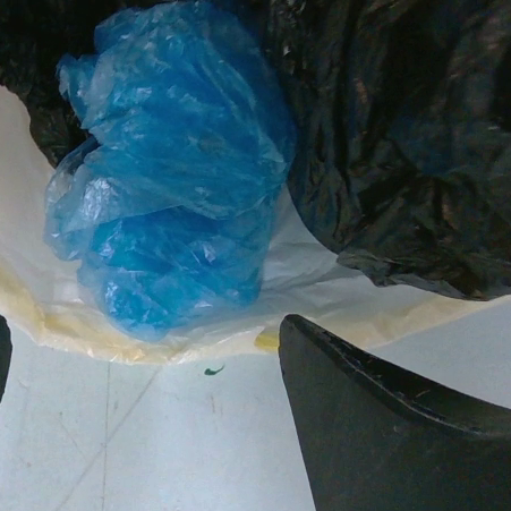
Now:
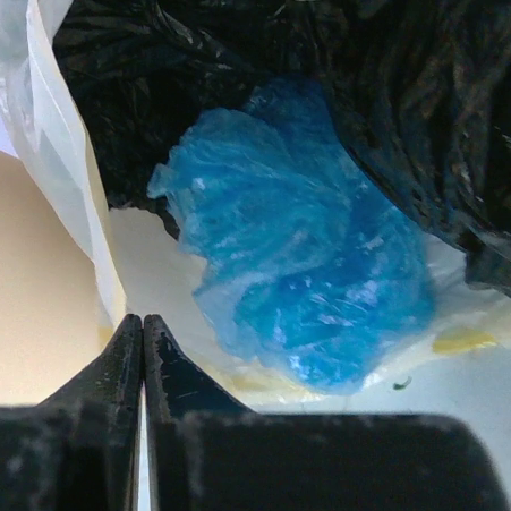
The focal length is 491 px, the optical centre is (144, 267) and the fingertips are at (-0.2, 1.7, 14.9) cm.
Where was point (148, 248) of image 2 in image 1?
[3, 142]
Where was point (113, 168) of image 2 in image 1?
out of view
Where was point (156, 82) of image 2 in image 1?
out of view
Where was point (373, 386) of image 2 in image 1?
[186, 364]
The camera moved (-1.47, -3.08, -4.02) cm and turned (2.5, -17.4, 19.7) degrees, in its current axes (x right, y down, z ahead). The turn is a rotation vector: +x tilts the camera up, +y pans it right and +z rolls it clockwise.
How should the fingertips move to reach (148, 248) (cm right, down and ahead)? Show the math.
In image 1: (3, 142)
Lens distortion: small
With the camera's turn undone = (3, 142) rotated by (-2.5, 17.4, -19.7) degrees = (126, 197)
Disparity in y = 197 - 248 = -51 px
Pixels from centre = 197 - 267 = -70 px
Depth = (focal length * move down - pixels from centre * move ahead) / disparity = (491 * (-3.08) - (-70) * (-4.02)) / (-51) = (-1512.28 - 281.4) / (-51) = -1793.68 / (-51) = 35.2 cm
Right of the camera = (x - centre x) * depth / focal length = (148 - 144) * 35.2 / 491 = 0.3 cm
Down from the camera = (y - centre y) * depth / focal length = (248 - 267) * 35.2 / 491 = -1.4 cm
Offset = (right, down, depth) - fingertips = (0.3, -1.4, 35.2) - (-0.2, 1.7, 14.9) = (0.5, -3.1, 20.3) cm
Is that point where the fingertips would close? no
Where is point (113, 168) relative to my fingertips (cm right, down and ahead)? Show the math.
In image 1: out of view, so can't triangulate
Depth by eye ~ 27.6 cm
Right of the camera = (x - centre x) * depth / focal length = (113 - 144) * 27.6 / 491 = -1.7 cm
Down from the camera = (y - centre y) * depth / focal length = (168 - 267) * 27.6 / 491 = -5.6 cm
Offset = (right, down, depth) - fingertips = (-1.7, -5.6, 27.6) - (-0.2, 1.7, 14.9) = (-1.5, -7.3, 12.7) cm
Is that point where the fingertips would close? no
